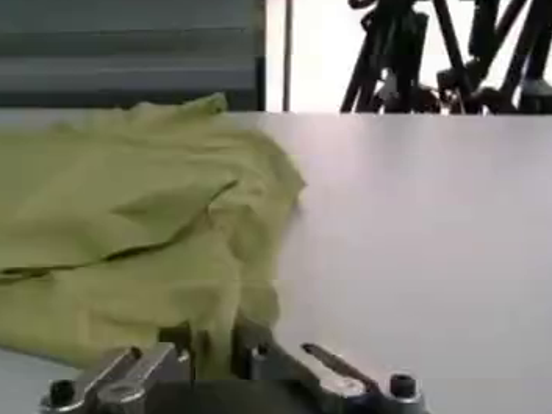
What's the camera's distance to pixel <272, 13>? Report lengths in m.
1.219 m
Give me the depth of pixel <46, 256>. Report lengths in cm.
27.9 cm
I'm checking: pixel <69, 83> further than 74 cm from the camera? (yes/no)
yes
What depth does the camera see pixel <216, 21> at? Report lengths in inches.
49.2 in
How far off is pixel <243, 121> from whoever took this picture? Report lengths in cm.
51.1 cm
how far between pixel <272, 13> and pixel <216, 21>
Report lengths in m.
0.138 m
